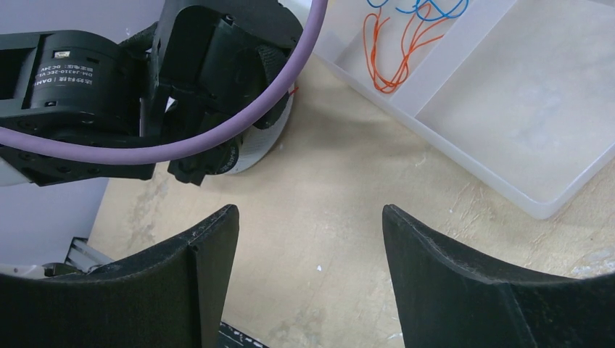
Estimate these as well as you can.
[INFO] 3D distance between pixel (389, 319) and pixel (363, 77): 258 millimetres
[INFO] pixel (363, 77) camera depth: 366 millimetres
[INFO] pixel (539, 101) camera distance: 259 millimetres
[INFO] sensor-to-pixel (540, 246) distance: 234 millimetres
[INFO] farther object (pixel (159, 150) | pixel (333, 168)): pixel (333, 168)
[INFO] pixel (434, 101) depth value: 310 millimetres
